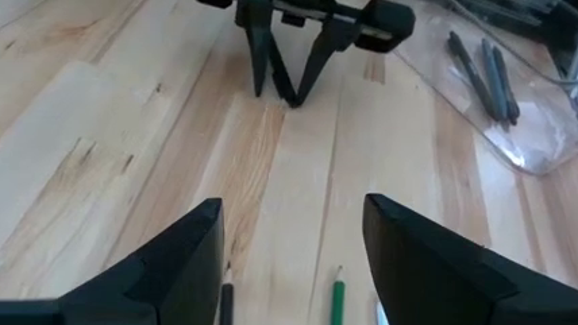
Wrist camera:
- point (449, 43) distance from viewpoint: 44.5 cm
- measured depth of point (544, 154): 42.4 cm
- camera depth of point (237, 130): 33.6 cm
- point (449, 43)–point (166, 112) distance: 29.1 cm
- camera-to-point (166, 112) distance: 32.4 cm
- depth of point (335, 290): 27.6 cm
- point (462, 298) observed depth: 6.8 cm
